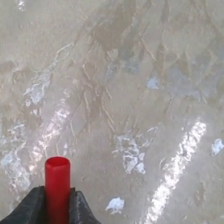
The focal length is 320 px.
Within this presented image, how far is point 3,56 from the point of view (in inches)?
7.63

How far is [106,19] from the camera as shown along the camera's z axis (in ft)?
0.681

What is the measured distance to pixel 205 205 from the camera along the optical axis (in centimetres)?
18.3

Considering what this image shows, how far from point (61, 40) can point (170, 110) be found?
0.080 m

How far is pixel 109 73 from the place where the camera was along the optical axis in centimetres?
19.8

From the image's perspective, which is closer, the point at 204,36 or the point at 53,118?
the point at 53,118

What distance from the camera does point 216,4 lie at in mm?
219

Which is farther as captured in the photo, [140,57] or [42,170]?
[140,57]

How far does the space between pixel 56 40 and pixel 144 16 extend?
58mm

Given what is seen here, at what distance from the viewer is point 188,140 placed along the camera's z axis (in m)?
0.192

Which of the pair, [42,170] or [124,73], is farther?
[124,73]

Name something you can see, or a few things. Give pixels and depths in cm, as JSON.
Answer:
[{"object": "red marker cap", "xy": [57, 201], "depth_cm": 13.0}]

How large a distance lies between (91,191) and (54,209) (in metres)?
0.049

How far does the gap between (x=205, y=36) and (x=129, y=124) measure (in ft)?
0.246

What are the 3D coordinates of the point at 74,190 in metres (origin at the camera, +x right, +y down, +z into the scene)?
(-0.017, 0.035, 0.137)

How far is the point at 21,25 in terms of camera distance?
0.200m

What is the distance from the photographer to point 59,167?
127mm

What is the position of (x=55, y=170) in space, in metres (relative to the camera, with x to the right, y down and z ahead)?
(-0.023, 0.024, 0.127)
